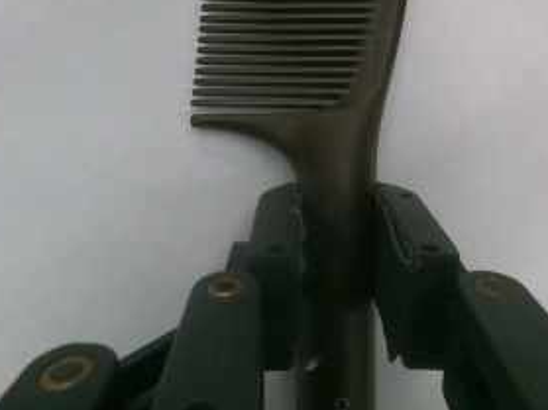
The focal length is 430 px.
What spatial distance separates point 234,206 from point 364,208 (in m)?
0.04

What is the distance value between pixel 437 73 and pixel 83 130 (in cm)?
9.4

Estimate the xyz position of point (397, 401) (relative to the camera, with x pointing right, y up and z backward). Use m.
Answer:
(0.032, -0.051, -0.110)

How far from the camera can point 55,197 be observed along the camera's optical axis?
104mm

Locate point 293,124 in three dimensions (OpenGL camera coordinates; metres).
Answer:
(0.004, 0.016, -0.086)

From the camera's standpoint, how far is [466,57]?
115 mm

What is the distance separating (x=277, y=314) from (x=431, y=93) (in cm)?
7.8

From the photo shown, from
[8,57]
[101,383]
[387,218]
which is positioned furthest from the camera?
[8,57]

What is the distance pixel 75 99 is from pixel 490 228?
11.4cm

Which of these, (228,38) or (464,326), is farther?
(228,38)

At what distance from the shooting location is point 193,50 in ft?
0.35

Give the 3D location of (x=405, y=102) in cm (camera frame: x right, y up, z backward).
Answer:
(3.6, 2.8, -11.4)

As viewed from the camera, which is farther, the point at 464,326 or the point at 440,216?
the point at 440,216

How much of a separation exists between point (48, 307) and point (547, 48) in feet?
0.50

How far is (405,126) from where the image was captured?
4.48 inches

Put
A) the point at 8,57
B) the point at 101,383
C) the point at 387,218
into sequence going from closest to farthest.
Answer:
the point at 101,383
the point at 387,218
the point at 8,57

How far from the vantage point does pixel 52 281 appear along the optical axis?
10.5 cm

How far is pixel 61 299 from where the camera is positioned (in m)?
0.10

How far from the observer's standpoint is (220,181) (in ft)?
0.36

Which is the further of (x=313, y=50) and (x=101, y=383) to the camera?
(x=313, y=50)

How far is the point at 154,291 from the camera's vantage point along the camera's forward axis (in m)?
0.11

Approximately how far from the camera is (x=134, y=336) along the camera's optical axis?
107mm

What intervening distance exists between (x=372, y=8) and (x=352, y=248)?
52mm
